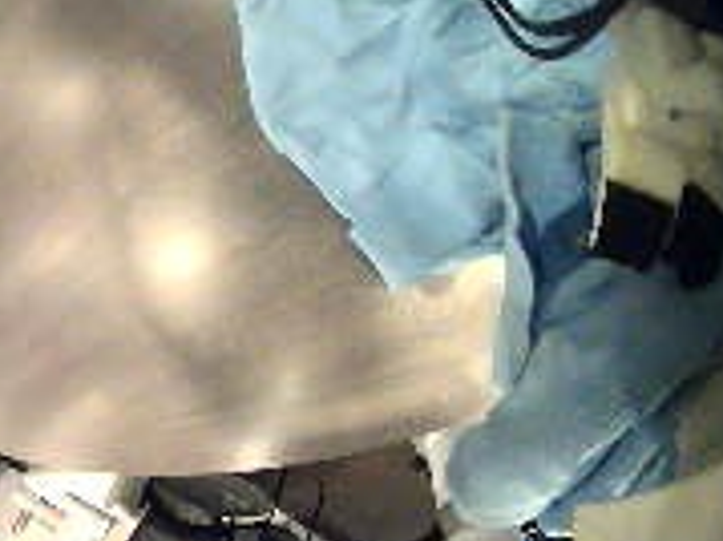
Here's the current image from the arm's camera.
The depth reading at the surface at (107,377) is twenty-two centimetres.
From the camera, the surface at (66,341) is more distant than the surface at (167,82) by six centimetres.
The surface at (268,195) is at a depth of seventeen centimetres.
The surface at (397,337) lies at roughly twenty-three centimetres from the camera.
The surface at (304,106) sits fifteen centimetres from the camera.
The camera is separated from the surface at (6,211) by thirteen centimetres.
